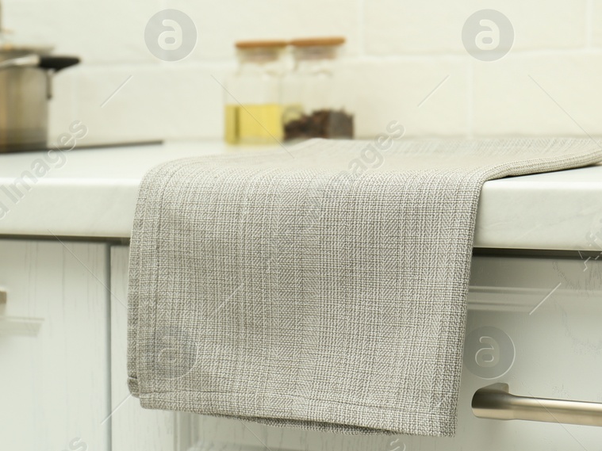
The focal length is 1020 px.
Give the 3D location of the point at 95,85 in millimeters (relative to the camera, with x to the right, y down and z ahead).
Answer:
(-290, -197, 1450)

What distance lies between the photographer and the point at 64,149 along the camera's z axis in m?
1.15

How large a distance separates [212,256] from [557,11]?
73cm

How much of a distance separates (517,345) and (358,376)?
0.34 feet

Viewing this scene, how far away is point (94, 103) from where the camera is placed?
145 centimetres

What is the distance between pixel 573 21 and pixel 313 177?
0.70 meters

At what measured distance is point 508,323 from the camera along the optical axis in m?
0.61

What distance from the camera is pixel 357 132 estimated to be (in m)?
1.31

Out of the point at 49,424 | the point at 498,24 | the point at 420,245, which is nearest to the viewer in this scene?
the point at 420,245

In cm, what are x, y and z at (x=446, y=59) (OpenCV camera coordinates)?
(18, -21, 126)

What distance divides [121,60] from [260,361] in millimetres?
903

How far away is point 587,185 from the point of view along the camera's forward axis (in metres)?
0.57

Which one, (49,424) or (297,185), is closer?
(297,185)

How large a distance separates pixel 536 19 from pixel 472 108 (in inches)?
5.1

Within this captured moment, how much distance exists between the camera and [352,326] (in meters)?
0.59

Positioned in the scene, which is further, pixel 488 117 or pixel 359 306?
pixel 488 117

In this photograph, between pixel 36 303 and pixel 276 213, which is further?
pixel 36 303

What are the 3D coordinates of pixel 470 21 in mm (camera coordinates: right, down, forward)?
(208, -250, 1243)

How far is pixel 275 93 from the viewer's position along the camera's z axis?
125 centimetres

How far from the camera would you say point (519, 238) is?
0.58 meters

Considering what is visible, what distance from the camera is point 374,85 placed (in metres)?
1.30

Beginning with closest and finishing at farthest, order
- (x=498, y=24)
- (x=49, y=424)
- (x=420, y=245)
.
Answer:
(x=420, y=245) → (x=49, y=424) → (x=498, y=24)

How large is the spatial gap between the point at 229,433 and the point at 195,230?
0.15m
